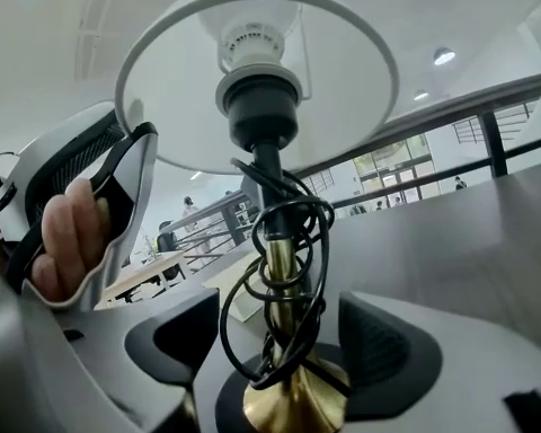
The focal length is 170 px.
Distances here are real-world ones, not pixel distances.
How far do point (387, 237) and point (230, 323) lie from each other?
1.221 feet

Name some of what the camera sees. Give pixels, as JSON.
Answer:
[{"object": "black cord", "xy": [307, 217]}, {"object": "table lamp", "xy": [278, 257]}]

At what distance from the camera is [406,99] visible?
10.165ft

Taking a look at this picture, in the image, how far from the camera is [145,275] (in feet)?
3.432

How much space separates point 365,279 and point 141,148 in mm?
321

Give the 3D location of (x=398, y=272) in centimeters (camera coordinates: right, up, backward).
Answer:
(20.4, -9.3, -22.9)

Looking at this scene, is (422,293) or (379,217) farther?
(379,217)

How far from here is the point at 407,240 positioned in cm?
29.2

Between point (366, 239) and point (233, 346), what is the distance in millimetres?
356

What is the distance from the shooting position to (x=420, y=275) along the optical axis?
7.67 inches

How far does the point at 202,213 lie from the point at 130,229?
4.318 feet

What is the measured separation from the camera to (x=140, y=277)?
3.315 ft

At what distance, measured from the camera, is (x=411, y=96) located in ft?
9.698

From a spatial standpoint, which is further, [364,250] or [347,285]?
[364,250]

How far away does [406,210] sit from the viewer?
0.420 metres

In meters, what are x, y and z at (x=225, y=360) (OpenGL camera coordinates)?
(-0.063, -0.201, -0.198)

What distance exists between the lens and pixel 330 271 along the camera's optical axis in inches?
12.80

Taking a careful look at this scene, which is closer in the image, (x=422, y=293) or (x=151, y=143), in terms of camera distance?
(x=151, y=143)
